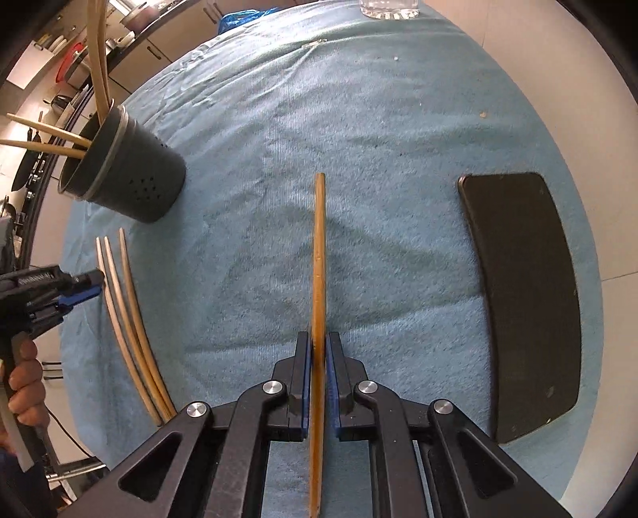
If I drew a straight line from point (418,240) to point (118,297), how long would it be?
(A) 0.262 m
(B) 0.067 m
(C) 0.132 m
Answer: (A) 0.262 m
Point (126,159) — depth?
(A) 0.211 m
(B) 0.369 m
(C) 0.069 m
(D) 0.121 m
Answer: (D) 0.121 m
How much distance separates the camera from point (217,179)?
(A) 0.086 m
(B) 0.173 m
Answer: (B) 0.173 m
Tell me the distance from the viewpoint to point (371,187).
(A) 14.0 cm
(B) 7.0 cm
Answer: (A) 14.0 cm
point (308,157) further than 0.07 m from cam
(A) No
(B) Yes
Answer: (B) Yes
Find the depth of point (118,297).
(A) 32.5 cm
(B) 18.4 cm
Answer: (B) 18.4 cm
